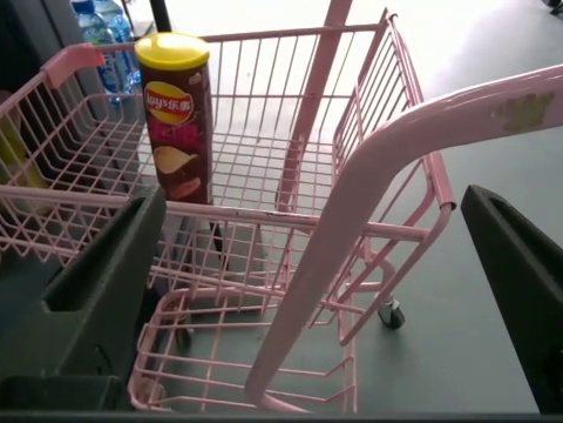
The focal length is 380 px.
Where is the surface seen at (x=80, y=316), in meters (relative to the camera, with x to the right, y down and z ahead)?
(-0.040, 0.021, 0.078)

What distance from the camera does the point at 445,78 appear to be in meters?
1.832

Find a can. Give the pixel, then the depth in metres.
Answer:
(175,118), 0.378 metres

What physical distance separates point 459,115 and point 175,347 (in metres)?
0.883

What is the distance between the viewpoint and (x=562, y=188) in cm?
126.8

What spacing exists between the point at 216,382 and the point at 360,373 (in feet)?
1.111

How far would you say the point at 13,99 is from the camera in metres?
0.433

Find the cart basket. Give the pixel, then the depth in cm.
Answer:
(49, 176), 56.5 cm

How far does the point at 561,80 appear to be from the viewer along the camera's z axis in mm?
159

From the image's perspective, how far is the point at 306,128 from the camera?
631 mm

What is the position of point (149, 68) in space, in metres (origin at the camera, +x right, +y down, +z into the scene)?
(-0.117, -0.127, 0.342)

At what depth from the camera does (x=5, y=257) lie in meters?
0.531

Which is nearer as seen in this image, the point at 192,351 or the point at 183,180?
the point at 183,180

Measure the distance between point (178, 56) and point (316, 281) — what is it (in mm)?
228

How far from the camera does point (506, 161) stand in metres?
1.362

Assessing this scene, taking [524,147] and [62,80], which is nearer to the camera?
[62,80]

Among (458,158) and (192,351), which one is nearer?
(192,351)

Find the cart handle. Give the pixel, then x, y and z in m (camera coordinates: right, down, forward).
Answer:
[436,129], at (0.074, -0.039, 0.183)

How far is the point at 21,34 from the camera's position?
474mm

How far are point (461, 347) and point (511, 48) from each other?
1.737 metres
